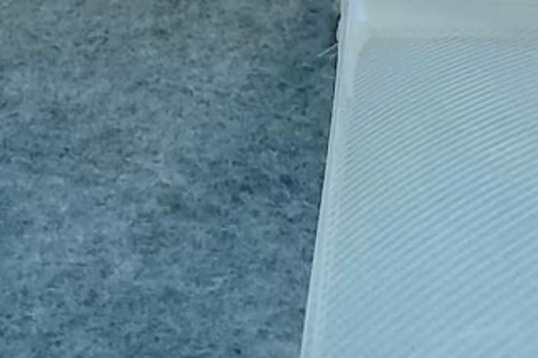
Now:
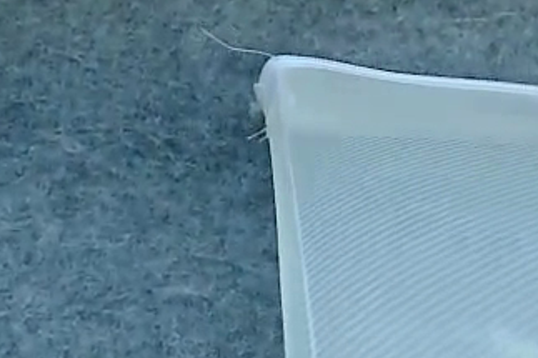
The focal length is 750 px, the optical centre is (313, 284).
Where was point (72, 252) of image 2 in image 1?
[146, 294]
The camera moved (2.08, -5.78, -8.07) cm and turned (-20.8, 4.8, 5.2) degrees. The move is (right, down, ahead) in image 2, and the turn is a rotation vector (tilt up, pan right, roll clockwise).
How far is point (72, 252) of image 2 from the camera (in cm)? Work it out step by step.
Same point in image 1: (146, 294)
Lens distortion: small
Corrected for the turn = (146, 294) rotated by (20.8, -4.8, -5.2) degrees = (54, 28)
Shift in y = 28 - 252 = -224 px
Pixels from centre = 28 - 284 = -256 px
Depth = (focal length * move down - pixels from centre * move ahead) / shift = (750 * (-5.78) - (-256) * (-8.07)) / (-224) = (-4335 - 2065.92) / (-224) = -6400.92 / (-224) = 28.6 cm
